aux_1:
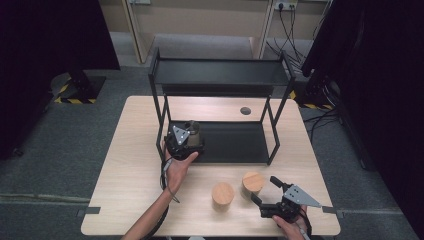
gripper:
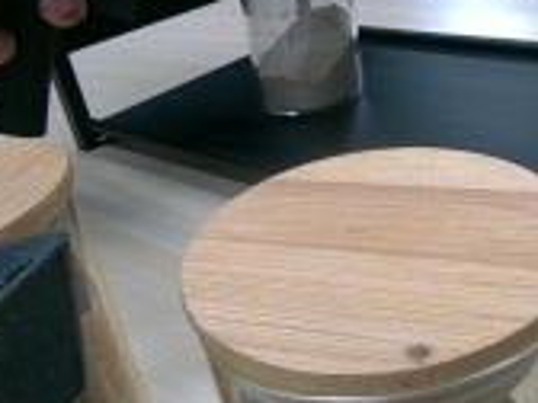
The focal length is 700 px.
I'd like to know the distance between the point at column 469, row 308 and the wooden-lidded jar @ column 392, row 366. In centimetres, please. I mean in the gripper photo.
2.0 centimeters.

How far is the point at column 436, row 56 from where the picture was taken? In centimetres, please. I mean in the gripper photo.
51.1 centimeters.

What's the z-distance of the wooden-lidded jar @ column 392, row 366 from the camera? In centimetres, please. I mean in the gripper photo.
11.6 centimeters.

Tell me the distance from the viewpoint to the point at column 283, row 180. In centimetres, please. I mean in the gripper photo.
18.3 centimeters.

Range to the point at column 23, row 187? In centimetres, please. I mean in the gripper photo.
19.4 centimeters.

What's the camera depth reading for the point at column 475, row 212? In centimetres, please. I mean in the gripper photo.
15.4 centimeters.

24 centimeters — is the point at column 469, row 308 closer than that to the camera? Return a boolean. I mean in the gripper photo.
True

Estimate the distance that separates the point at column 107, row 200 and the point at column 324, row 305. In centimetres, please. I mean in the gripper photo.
31.6 centimeters.

